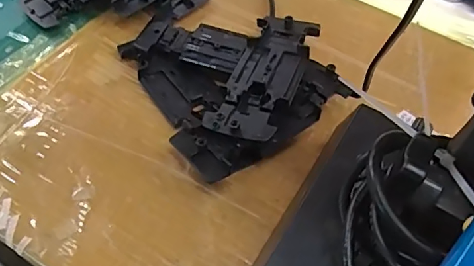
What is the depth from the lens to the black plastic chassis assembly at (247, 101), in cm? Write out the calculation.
Edges: (164, 115), (320, 26)
True span across the line of sight ≈ 12.9 cm
Span in the image = √((320 − 164)² + (115 − 26)²) = 180 px
Focal length ≈ 480 px
Depth = focal length × true span ÷ span in the image = 480 × 12.9 ÷ 180 = 34.4 cm
